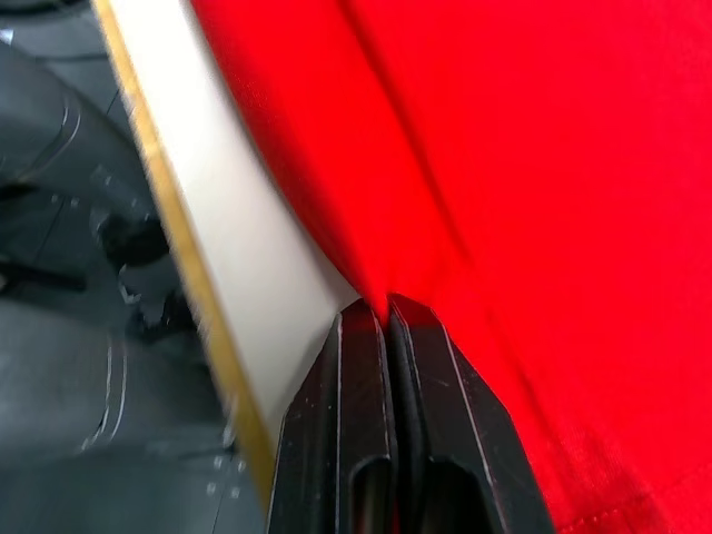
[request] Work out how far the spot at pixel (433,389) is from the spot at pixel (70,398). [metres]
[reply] 0.280m
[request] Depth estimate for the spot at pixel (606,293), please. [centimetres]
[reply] 10.6cm
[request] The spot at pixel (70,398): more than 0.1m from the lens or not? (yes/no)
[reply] yes
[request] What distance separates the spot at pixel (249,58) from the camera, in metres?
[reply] 0.122m
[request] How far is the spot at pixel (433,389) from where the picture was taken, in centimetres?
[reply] 6.4cm
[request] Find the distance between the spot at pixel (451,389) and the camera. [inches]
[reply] 2.5in
